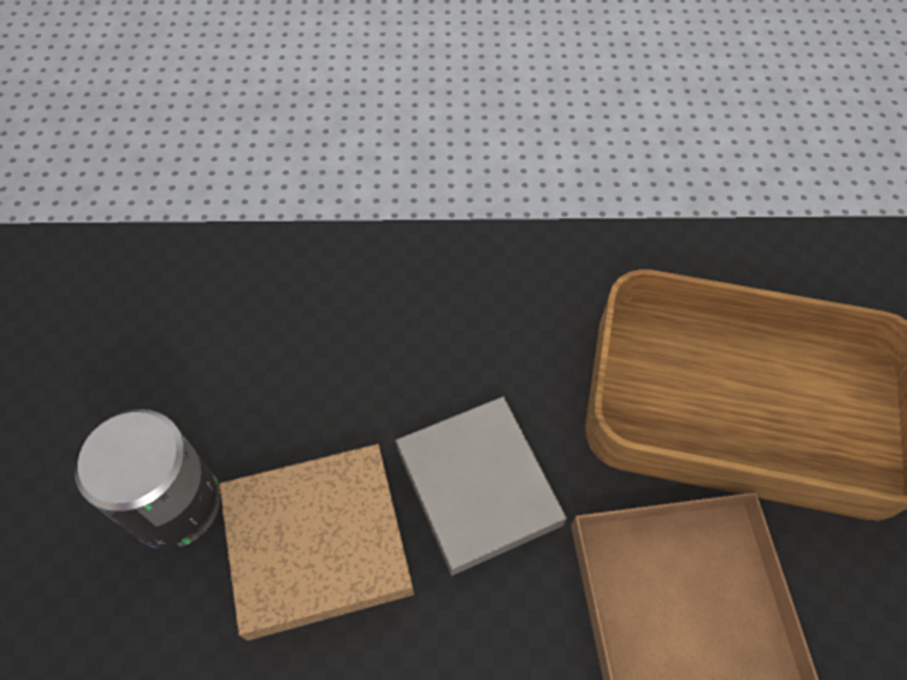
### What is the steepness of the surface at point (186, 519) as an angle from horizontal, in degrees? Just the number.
90

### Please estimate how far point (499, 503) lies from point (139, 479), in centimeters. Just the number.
26.4

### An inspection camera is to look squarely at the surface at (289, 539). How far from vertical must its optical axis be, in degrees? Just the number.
0

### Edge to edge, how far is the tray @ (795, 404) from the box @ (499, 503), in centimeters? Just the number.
5.2

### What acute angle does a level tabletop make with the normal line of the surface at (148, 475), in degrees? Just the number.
90

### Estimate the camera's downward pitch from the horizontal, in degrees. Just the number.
61

